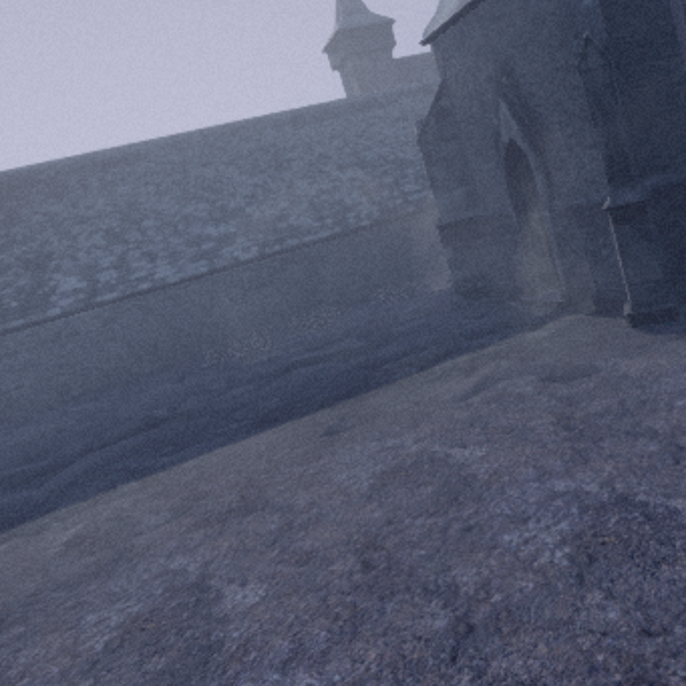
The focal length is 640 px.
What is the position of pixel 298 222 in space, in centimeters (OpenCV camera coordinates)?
(-169, -495, 2573)

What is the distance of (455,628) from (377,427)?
17.8 ft

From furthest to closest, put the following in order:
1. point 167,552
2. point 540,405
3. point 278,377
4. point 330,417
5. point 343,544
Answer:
1. point 278,377
2. point 330,417
3. point 540,405
4. point 167,552
5. point 343,544

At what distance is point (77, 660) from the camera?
712cm

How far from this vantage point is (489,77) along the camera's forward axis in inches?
592

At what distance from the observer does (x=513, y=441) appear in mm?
8640

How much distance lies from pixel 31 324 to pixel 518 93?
1784 cm

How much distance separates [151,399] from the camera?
62.7 ft

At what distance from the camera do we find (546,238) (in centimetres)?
1572

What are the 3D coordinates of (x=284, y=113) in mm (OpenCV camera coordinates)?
(-2763, -11213, 30542)

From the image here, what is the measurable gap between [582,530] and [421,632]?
1.83 meters

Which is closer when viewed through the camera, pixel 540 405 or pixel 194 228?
pixel 540 405

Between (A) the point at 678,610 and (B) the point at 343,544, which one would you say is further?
(B) the point at 343,544

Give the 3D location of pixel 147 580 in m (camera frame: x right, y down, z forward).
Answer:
(-2.24, 2.73, 8.31)

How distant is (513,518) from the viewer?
6.85 meters

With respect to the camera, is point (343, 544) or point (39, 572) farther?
point (39, 572)

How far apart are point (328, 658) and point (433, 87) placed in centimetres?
3101

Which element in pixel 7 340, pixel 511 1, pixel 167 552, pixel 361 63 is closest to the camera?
pixel 167 552

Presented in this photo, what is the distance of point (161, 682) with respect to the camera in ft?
20.6

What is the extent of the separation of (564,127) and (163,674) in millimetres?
11855

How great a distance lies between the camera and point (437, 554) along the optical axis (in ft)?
22.0

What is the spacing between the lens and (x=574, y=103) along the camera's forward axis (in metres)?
12.4

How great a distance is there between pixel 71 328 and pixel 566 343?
17883mm
